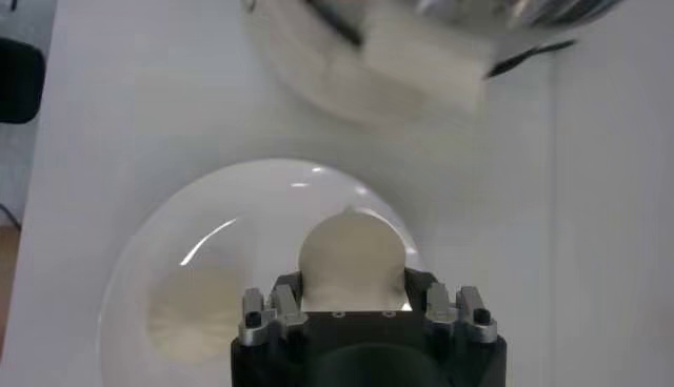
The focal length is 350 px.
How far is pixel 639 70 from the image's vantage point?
0.544 metres

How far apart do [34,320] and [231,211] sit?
0.611 ft

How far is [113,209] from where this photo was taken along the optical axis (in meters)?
0.318

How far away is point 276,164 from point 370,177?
11.4cm

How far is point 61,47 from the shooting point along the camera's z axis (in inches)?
12.42

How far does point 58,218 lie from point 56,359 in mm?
122

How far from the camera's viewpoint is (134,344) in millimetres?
301

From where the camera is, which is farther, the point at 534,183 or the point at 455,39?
the point at 534,183

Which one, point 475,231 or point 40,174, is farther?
point 475,231

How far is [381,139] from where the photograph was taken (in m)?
0.406

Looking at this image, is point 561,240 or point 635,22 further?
point 635,22

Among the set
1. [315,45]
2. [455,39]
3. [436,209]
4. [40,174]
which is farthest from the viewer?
[436,209]

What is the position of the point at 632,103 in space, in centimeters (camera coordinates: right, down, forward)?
(45.6, -15.0, 53.5)

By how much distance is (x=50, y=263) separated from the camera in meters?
0.301

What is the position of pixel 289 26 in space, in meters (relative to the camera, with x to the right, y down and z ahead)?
(-0.041, -0.142, 0.284)

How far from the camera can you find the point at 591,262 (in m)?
0.488

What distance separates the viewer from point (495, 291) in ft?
1.441

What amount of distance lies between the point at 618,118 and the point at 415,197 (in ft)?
1.226

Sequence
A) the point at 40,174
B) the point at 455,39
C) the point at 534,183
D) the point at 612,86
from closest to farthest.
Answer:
the point at 455,39, the point at 40,174, the point at 534,183, the point at 612,86

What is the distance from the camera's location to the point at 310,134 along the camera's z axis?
38.0 cm

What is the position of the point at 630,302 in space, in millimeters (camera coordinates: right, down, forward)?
(427, 150, 504)

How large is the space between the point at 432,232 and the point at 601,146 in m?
0.316

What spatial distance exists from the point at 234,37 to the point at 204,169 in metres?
0.144
